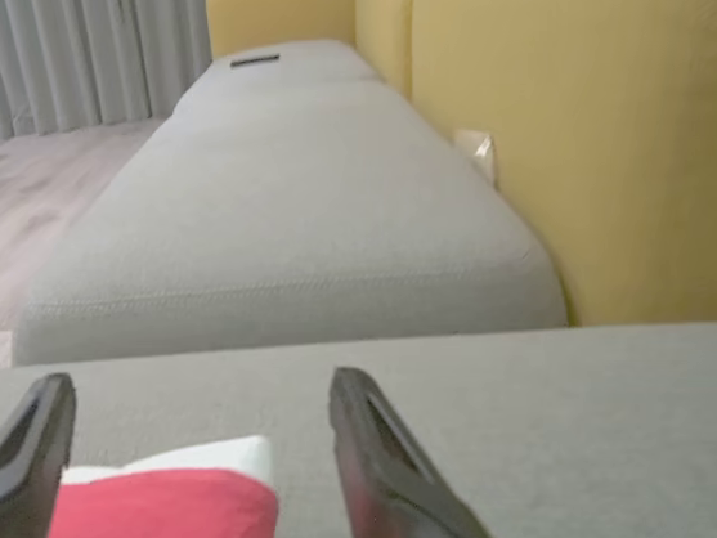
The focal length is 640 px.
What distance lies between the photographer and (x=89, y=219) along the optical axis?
769 millimetres

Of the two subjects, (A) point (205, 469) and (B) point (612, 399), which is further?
(B) point (612, 399)

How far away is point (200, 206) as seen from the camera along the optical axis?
733mm

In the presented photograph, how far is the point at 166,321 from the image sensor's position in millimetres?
595

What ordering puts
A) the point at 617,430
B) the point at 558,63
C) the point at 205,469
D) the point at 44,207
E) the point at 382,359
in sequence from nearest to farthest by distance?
the point at 205,469 < the point at 617,430 < the point at 382,359 < the point at 558,63 < the point at 44,207

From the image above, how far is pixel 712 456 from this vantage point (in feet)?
1.025

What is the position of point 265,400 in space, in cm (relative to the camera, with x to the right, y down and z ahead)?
(-5.1, 7.4, 35.3)

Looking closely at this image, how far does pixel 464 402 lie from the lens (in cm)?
35.3

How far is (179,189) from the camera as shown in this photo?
0.800 metres

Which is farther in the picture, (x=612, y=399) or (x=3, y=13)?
(x=3, y=13)

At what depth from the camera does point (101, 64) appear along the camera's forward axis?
3.510 meters

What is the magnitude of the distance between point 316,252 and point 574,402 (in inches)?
12.97

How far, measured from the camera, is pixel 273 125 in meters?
1.108

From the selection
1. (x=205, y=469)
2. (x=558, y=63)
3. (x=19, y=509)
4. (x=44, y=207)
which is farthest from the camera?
(x=44, y=207)

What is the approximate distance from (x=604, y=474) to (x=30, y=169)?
296.8cm

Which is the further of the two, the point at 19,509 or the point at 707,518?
the point at 707,518

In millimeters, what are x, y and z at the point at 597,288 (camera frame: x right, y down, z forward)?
(207, 21, 637)

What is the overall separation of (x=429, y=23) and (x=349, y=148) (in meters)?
0.557

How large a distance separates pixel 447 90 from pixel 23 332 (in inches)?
33.71

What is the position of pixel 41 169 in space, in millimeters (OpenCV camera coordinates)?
(-1419, -474, 2713)

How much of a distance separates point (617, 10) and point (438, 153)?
0.356 meters

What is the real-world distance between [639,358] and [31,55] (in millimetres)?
3835

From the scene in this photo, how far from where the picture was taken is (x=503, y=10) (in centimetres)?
87.7
